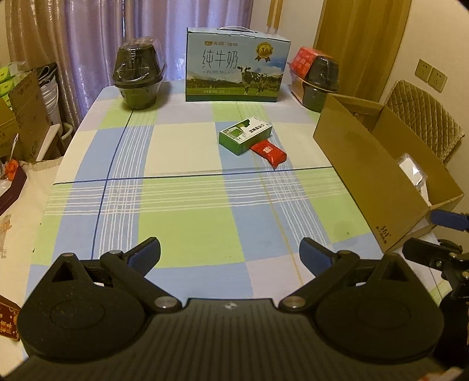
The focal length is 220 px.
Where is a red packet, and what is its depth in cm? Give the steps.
Pixel: (268, 153)
Opposite edges: (258, 142), (282, 162)
Size in the image = sqrt((282 - 258)^2 + (162 - 142)^2) = 31 px
Actual size ≈ 6.6 cm
Depth = focal length * actual size / size in the image = 220 * 6.6 / 31 = 46.8 cm
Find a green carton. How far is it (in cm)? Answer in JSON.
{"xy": [245, 135], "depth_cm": 43.3}
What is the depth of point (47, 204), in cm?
29.7
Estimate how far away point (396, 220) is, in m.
0.277
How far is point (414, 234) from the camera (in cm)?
27.3
